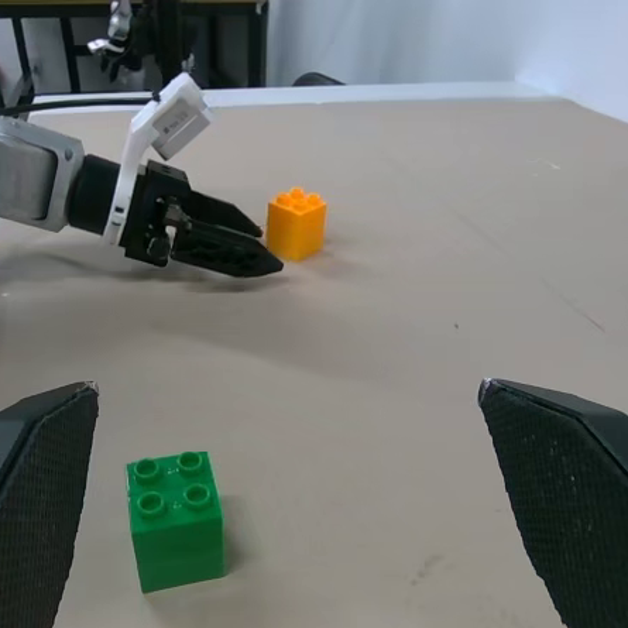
Suppose the yellow-orange cube at x=295, y=219 doesn't move. Would the green cube at x=174, y=497 have to travel farther from the camera or closer to the camera to reach it?
a. farther
b. closer
=> a.
At a 1 inch opening, is the yellow-orange cube at x=295, y=219 too wide for the gripper fingers?
a. No
b. Yes
=> b.
Based on the image, is the green cube at x=174, y=497 less than 2 inches across?
a. No
b. Yes
=> b.
